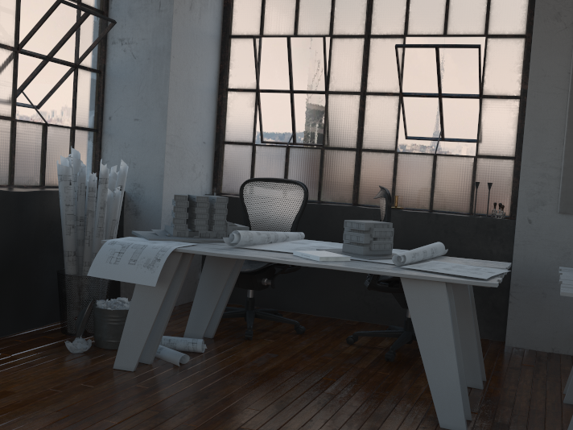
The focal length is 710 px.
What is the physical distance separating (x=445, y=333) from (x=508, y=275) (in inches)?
85.0

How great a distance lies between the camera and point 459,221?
532 cm

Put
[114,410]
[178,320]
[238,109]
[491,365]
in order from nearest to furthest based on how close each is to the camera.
[114,410]
[491,365]
[178,320]
[238,109]

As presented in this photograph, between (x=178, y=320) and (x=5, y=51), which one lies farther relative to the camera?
(x=178, y=320)

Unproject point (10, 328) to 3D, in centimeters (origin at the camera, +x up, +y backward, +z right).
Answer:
(-71, -446, -172)

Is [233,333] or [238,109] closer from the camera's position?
[233,333]

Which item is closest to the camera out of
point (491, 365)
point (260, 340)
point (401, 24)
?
point (491, 365)

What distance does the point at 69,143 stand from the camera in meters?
5.28

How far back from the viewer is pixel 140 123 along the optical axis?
546 cm

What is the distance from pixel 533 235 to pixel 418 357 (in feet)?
4.07

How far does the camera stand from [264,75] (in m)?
5.96

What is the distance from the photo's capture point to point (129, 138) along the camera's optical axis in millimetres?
5503

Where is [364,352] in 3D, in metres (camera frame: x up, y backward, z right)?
(-0.89, -4.61, 0.51)

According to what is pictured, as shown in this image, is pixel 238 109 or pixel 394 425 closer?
pixel 394 425

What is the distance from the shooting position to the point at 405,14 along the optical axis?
5579mm

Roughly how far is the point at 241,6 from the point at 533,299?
3355 millimetres

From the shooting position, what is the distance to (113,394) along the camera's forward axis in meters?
3.43

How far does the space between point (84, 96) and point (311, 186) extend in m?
1.91

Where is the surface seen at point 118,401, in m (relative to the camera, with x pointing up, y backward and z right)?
(-0.87, -3.34, -0.79)

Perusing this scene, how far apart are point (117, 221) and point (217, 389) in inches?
62.5

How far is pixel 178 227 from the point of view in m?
4.14

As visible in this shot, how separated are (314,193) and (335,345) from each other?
5.10 feet

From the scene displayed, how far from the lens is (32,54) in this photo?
4.82 meters
